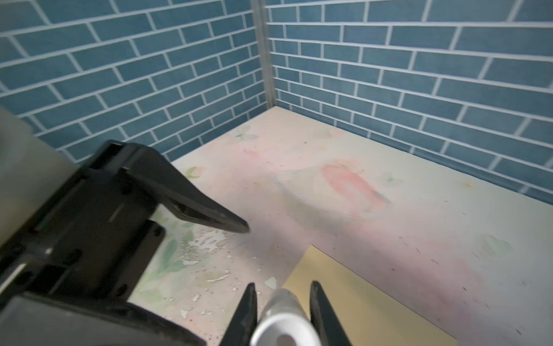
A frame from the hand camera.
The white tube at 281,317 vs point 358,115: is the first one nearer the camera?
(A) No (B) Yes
(B) Yes
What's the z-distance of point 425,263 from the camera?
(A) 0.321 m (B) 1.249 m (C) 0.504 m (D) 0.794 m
(A) 0.321 m
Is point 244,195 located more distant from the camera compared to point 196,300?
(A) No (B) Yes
(B) Yes
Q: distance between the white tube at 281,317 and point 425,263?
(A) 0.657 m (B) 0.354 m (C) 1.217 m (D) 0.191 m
(B) 0.354 m
